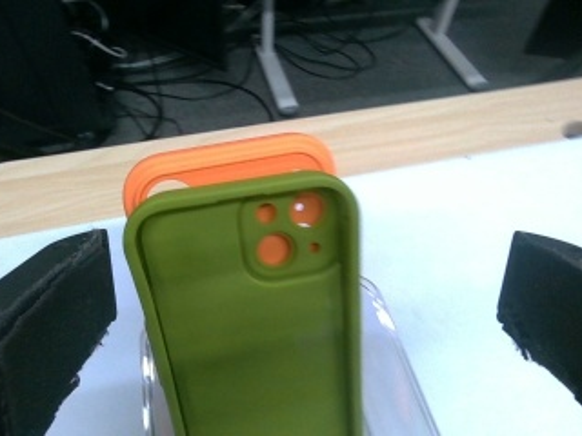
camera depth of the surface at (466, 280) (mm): 261
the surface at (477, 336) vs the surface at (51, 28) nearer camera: surface at (477, 336)
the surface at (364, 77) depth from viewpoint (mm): 1544
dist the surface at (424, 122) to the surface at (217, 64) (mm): 1108
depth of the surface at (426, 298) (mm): 252
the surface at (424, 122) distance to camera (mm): 383
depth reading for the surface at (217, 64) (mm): 1331
